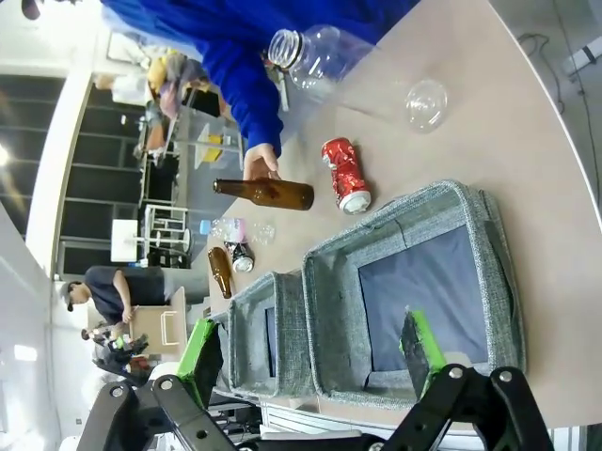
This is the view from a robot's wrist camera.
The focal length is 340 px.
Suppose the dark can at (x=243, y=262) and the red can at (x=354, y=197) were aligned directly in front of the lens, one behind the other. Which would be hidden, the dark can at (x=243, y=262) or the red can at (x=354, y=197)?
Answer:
the dark can
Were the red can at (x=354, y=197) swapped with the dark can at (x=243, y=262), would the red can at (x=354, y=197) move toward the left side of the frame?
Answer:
yes
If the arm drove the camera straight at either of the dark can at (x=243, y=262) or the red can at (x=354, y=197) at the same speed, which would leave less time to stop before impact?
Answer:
the red can
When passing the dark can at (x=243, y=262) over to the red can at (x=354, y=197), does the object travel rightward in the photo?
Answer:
yes
